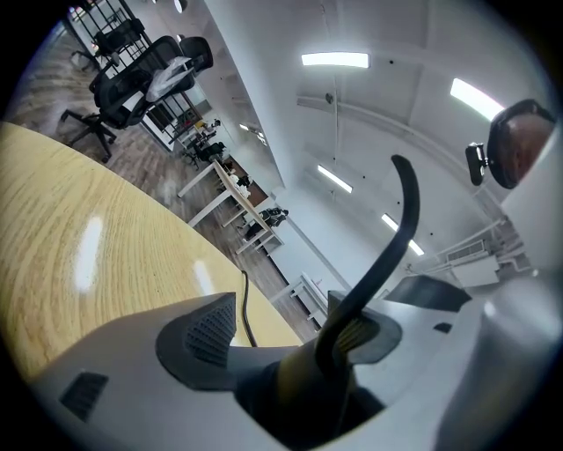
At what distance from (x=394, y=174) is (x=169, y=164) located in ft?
15.93

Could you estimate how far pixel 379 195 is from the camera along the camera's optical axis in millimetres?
3172

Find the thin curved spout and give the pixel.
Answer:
(406, 224)

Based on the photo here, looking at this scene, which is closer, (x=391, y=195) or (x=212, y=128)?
(x=391, y=195)

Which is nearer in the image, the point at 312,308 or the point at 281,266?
the point at 312,308

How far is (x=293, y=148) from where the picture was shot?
4.31m

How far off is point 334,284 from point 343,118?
4.60 m

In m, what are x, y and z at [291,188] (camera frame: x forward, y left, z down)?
(5.479, -0.397, -1.577)

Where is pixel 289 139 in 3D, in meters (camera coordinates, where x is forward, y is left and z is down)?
(3.995, -0.255, -2.873)

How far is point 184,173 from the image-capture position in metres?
2.59

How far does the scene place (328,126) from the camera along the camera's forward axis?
120.06 inches

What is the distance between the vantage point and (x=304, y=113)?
3319mm

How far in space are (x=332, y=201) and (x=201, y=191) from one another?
451.4 cm

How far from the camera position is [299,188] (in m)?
5.63

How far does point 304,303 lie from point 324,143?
5023mm

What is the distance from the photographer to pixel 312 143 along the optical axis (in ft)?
13.54

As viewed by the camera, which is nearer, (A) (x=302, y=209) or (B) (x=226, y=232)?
(B) (x=226, y=232)

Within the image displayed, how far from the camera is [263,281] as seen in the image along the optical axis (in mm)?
2665
